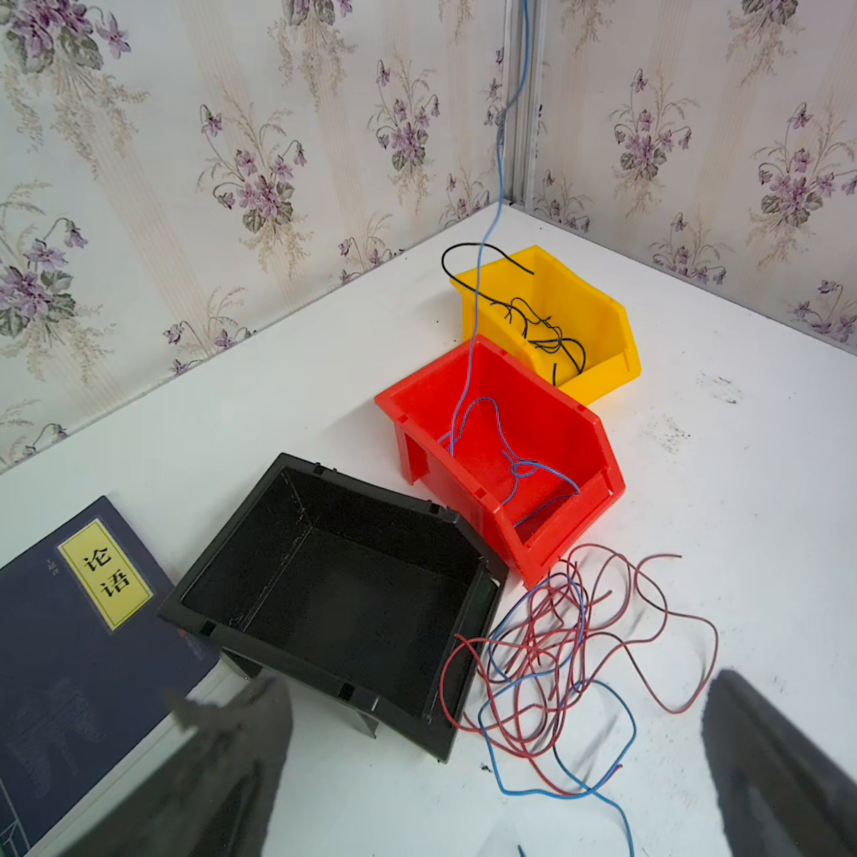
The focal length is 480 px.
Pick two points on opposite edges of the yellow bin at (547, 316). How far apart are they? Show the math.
True span ≈ 19.3 cm
Edge pixels: (482, 271), (633, 378)
Span in pixels = √((633 - 482)² + (378 - 271)²) = 185 px
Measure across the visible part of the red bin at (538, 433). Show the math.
True span ≈ 18.5 cm
Edge pixels: (414, 372), (589, 524)
Span in pixels = √((589 - 414)² + (524 - 372)²) = 232 px
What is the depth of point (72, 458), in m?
0.436
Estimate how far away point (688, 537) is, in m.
0.410
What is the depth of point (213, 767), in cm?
7.2
